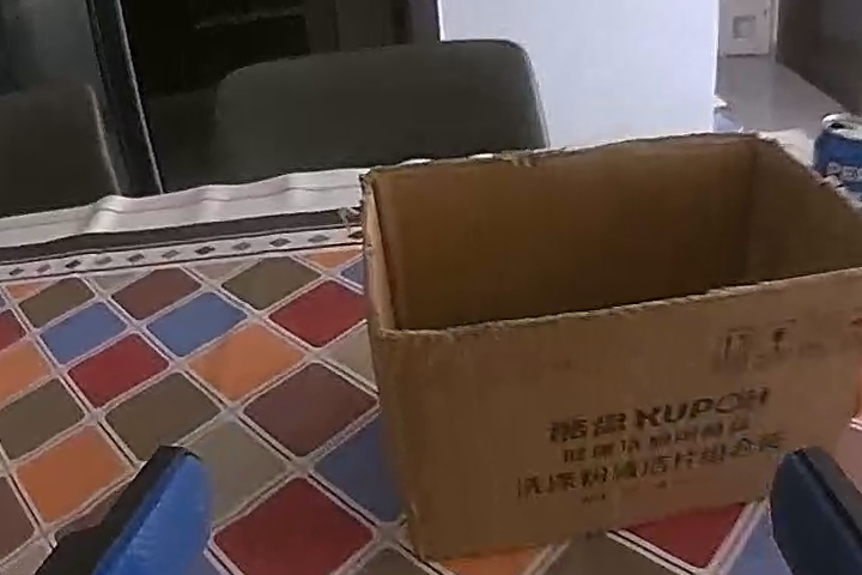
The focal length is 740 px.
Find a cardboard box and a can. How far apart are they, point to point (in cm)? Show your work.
Cardboard box: pixel (608, 336), depth ≈ 28.1 cm
Can: pixel (848, 152), depth ≈ 51.2 cm
Gap in the image plane ≈ 25.2 cm
Depth gap = 51.2 − 28.1 = 23.1 cm
Distance = √(gap in the image plane² + depth gap²) = √(25.2² + 23.1²) = 34.2 cm
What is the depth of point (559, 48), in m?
1.496
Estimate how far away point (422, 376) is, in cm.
27.9
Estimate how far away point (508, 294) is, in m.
0.438
